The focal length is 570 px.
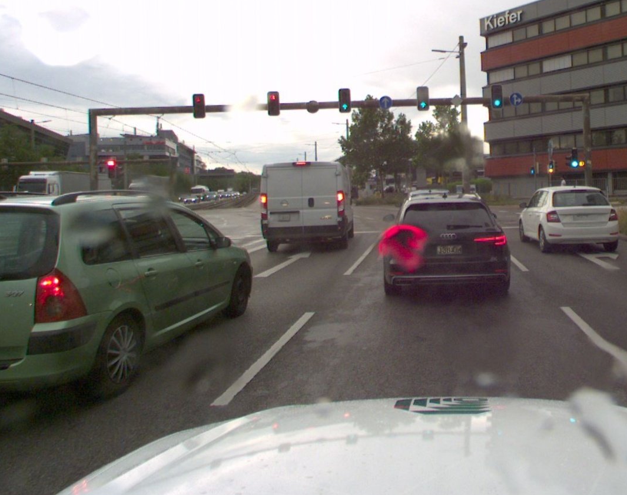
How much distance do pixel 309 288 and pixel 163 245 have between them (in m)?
3.51

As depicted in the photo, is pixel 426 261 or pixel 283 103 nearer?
pixel 426 261

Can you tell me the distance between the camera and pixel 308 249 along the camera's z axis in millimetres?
14886

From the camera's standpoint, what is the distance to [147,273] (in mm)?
5153

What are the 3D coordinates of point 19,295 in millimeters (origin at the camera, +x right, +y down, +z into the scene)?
(-1781, 268, 4121)

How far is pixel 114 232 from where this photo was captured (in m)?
4.76

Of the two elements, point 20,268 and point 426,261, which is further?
point 426,261

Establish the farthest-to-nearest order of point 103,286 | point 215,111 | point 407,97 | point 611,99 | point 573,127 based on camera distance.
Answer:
point 573,127 > point 611,99 > point 215,111 > point 407,97 > point 103,286

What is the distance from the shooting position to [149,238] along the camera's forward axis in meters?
5.85

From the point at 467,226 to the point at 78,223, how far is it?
4.51m

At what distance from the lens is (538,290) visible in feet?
24.9

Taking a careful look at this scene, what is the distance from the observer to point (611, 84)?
4722 cm

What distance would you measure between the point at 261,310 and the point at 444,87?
19113 millimetres

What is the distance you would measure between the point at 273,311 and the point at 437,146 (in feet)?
138

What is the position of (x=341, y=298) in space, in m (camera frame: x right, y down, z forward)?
(0.44, 0.68, 8.02)

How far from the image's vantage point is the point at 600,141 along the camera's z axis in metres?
49.2

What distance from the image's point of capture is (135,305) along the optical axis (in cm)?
483

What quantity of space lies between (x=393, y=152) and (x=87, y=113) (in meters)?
32.1

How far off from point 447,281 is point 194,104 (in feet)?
68.7

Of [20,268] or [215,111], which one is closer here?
[20,268]

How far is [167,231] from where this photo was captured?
5850 mm

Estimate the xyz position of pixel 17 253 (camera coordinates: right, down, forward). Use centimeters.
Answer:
(-185, 1, 423)

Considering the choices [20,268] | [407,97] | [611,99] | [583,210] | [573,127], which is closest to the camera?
[20,268]
